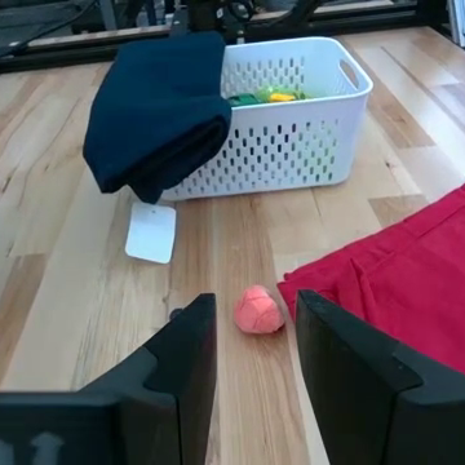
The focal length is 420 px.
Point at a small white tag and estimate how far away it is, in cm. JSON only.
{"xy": [151, 234], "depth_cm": 32.4}
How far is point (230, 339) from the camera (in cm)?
26.4
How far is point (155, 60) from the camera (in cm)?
36.5
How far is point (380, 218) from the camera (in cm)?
33.4
